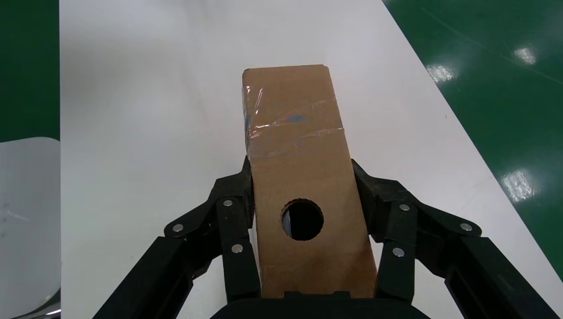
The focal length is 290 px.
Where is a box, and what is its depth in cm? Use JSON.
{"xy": [315, 258], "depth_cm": 12.5}
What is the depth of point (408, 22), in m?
1.46
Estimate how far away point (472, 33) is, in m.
1.45
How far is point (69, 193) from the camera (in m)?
0.35
